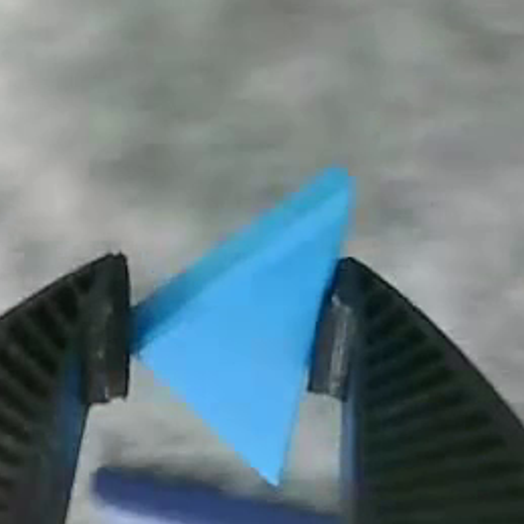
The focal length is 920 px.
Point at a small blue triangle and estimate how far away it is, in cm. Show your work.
Location: (223, 334)
Opposite edges: (163, 287), (314, 328)
Size in pixels = sqrt((314 - 163)^2 + (328 - 287)^2) = 156 px
Physical size ≈ 1.9 cm
Distance = focal length * physical size / size in pixels = 920 * 1.9 / 156 = 11.2 cm
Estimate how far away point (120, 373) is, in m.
0.113
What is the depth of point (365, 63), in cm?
12.4
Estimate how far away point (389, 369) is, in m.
0.103
